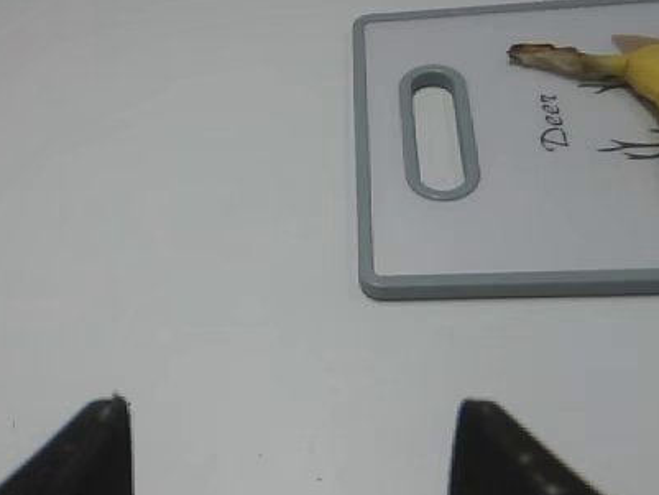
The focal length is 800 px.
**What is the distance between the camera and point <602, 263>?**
41.2 cm.

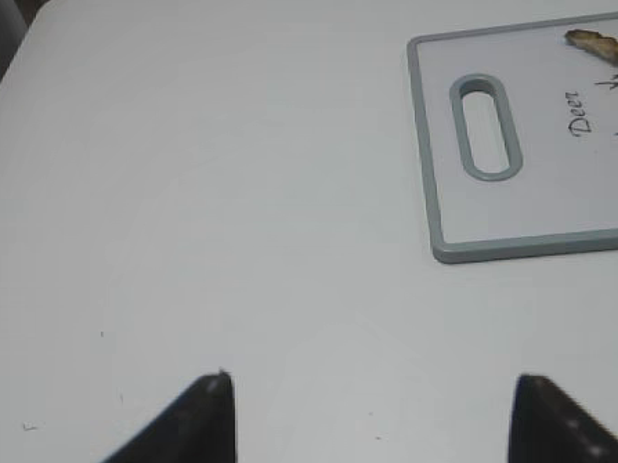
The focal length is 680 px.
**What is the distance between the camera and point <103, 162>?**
53.5 cm.

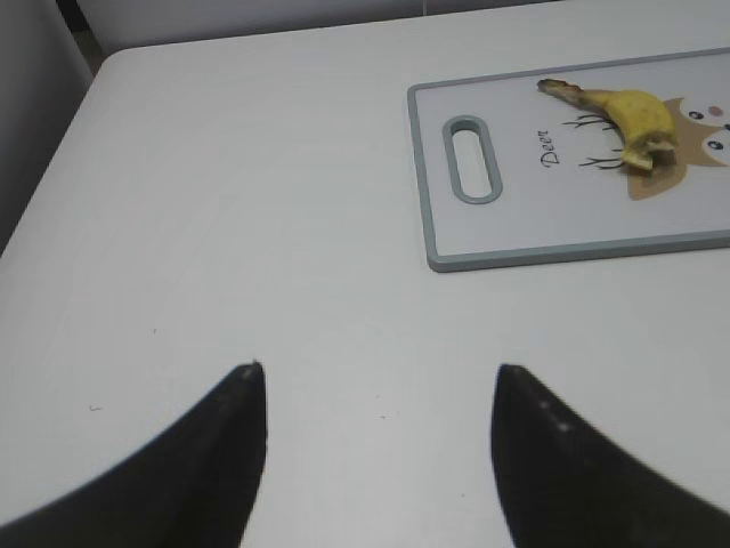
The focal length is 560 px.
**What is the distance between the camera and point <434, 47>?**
60.6 cm.

